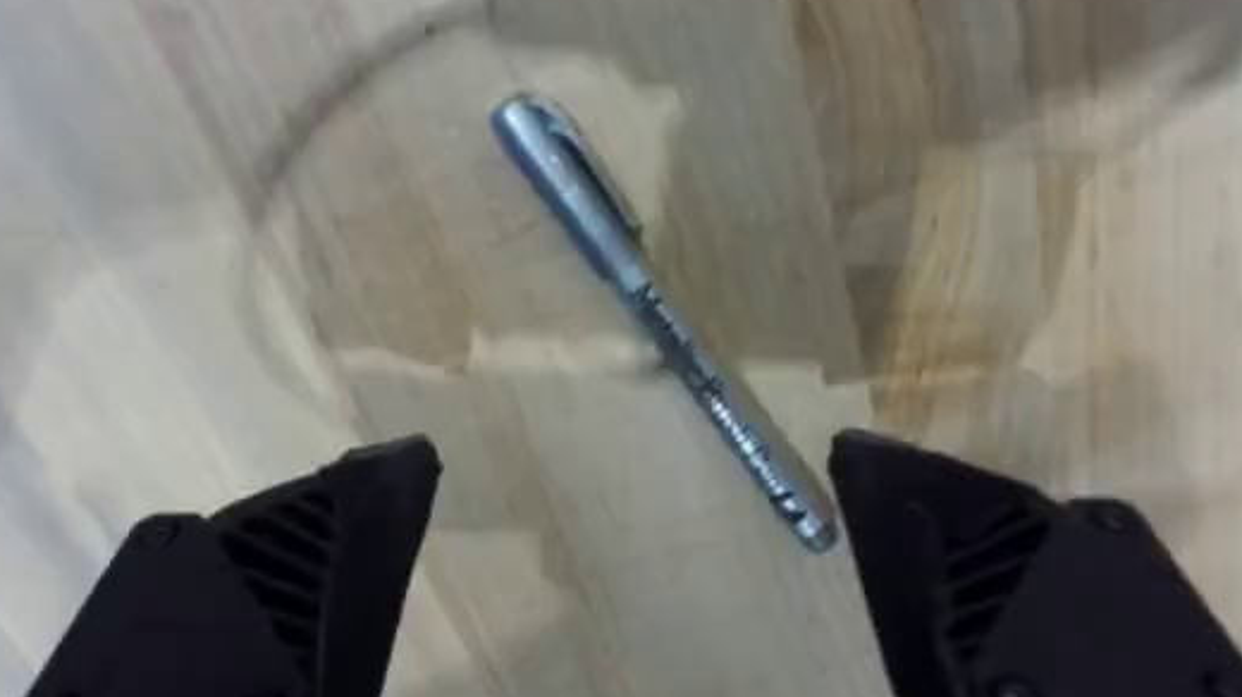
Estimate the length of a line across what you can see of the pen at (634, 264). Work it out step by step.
Physical size ≈ 14.0 cm
Endpoints: (510, 98), (838, 535)
Size in the image = √((838 − 510)² + (535 − 98)²) = 546 px
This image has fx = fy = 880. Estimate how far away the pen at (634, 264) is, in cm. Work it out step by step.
Distance = focal length × physical size ÷ size in the image = 880 × 14.0 ÷ 546 = 22.6 cm
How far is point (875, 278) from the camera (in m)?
0.21
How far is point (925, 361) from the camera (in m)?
0.22
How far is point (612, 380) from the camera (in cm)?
22.7
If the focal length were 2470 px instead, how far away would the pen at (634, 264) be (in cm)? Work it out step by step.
Distance = focal length × physical size ÷ size in the image = 2470 × 14.0 ÷ 546 = 63.3 cm
